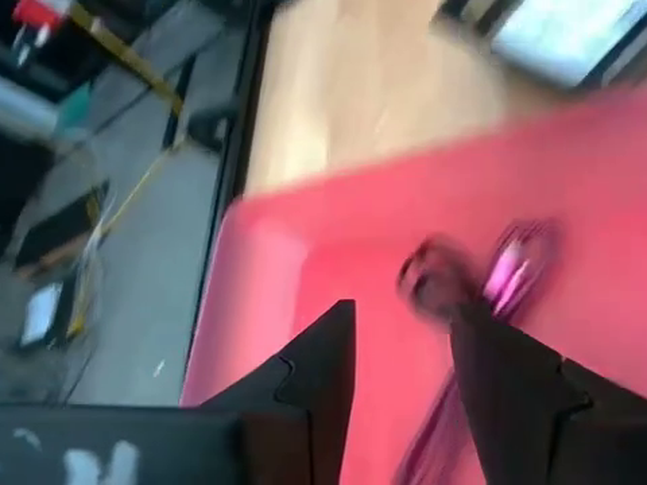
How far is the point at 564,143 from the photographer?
0.18 metres

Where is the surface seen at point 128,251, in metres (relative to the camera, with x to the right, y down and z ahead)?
(-1.066, 0.049, 2.474)

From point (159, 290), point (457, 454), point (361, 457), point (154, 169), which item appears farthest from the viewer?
point (154, 169)

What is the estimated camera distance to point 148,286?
218.6 centimetres

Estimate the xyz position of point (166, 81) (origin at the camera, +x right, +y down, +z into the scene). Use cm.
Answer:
(-105.7, -109.0, 303.3)

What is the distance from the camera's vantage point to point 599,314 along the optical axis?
18.4 centimetres

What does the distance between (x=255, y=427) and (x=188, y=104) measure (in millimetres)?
2873

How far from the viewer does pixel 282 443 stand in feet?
0.15

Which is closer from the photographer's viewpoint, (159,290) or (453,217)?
(453,217)

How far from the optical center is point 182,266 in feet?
6.71

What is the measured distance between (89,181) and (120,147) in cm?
40.3

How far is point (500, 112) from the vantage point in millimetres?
259

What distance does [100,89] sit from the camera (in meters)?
3.94

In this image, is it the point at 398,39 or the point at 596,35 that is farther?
the point at 398,39

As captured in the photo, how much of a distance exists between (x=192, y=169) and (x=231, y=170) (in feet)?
6.66

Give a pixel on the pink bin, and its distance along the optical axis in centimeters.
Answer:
[272,243], 30.2 centimeters

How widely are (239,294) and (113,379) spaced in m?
2.15

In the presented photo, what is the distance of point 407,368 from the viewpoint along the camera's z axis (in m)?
0.24

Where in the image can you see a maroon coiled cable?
(442, 278)
